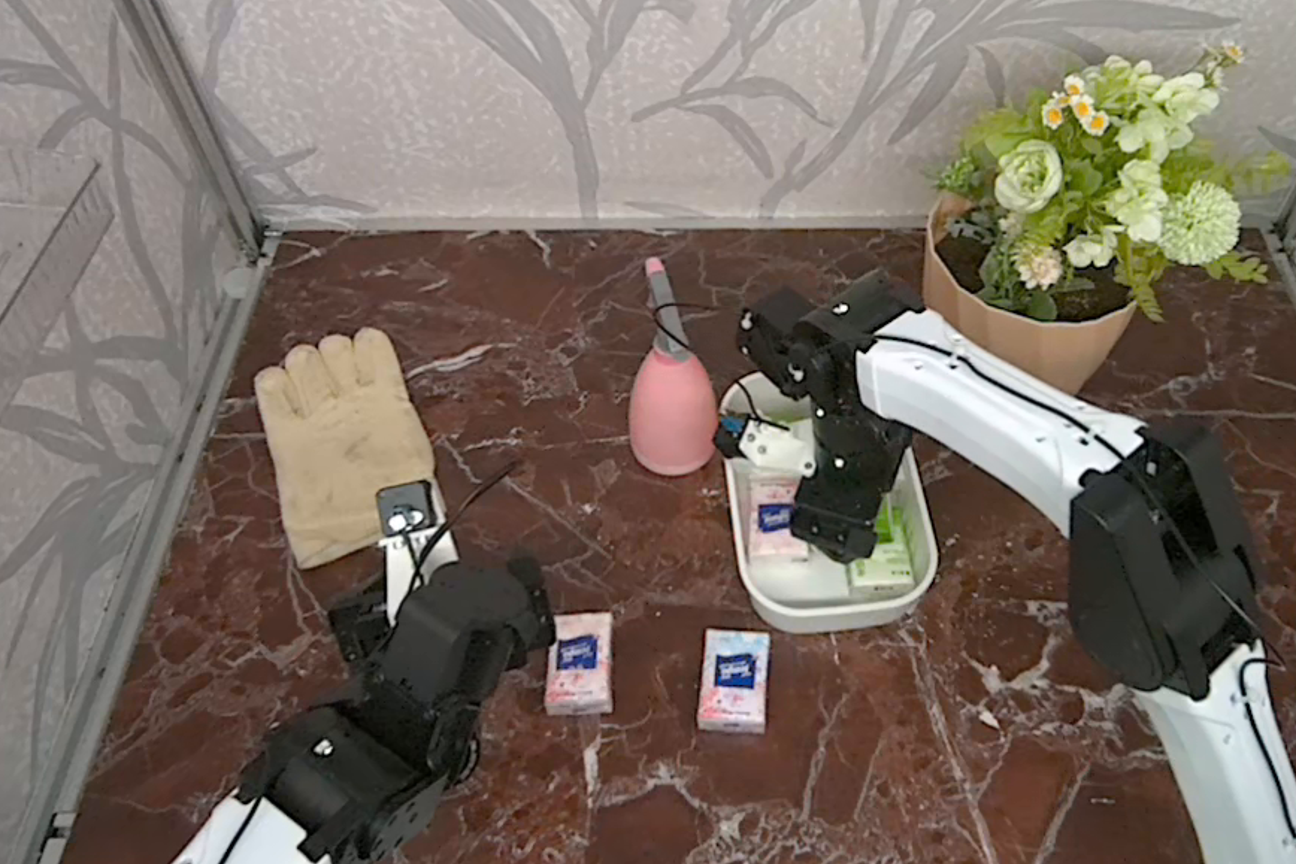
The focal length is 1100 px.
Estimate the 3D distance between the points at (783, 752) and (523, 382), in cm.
43.7
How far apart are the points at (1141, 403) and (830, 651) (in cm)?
40.9
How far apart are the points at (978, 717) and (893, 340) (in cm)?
37.8
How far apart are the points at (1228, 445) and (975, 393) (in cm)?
53.4
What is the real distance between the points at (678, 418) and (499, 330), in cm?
25.6
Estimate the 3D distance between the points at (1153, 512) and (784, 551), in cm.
38.3
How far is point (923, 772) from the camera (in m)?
0.86
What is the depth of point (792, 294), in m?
0.82
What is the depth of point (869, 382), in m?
0.69
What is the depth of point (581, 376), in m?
1.11
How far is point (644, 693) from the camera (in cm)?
89.6
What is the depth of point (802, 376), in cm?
72.0
